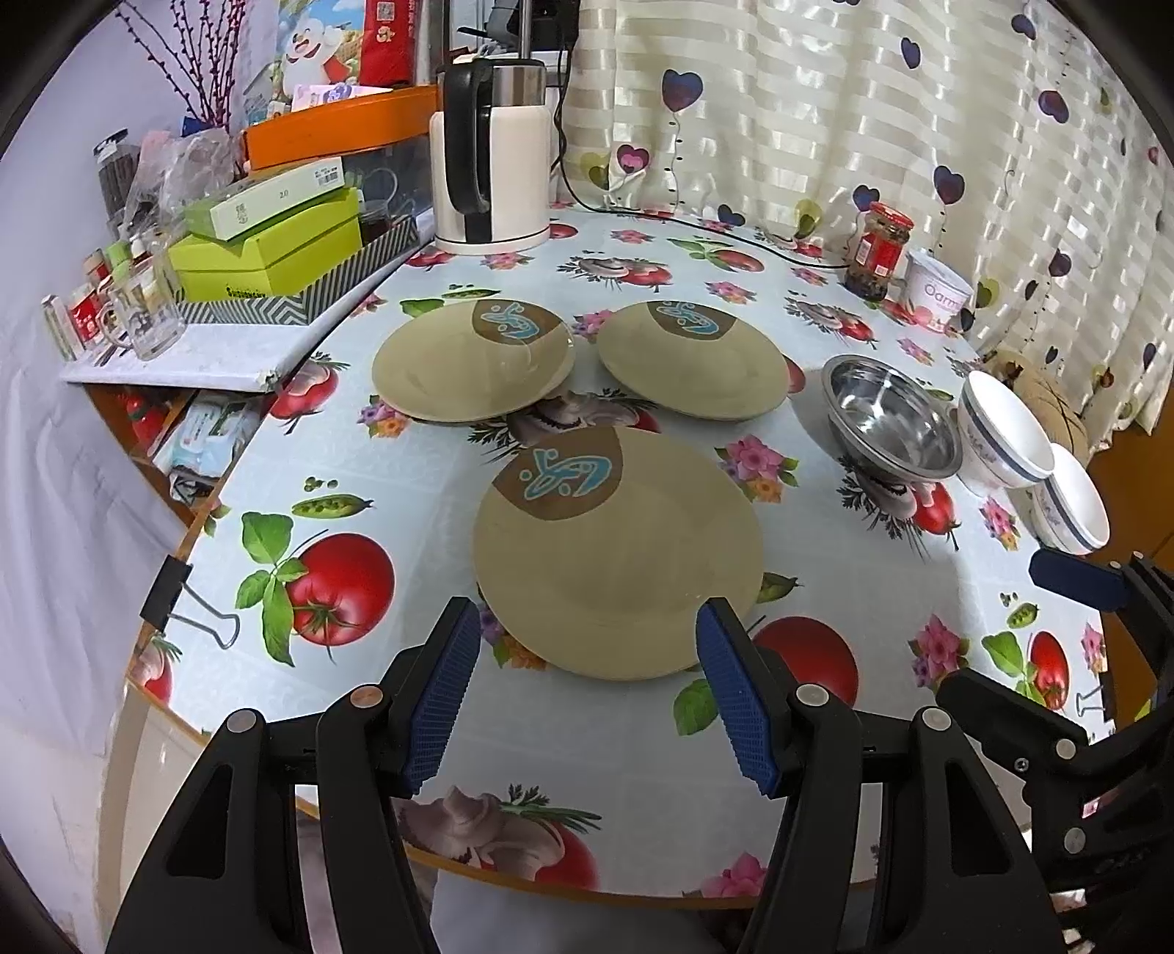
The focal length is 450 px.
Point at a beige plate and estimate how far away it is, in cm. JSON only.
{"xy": [605, 534], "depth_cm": 23.4}
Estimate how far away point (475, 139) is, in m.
0.313
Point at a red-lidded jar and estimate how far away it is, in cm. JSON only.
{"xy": [874, 260], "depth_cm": 43.8}
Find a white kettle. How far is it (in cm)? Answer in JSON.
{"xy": [491, 127], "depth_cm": 33.8}
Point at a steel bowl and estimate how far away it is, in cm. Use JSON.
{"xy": [899, 432], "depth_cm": 30.1}
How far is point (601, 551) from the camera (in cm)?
22.8
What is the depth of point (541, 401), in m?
0.301
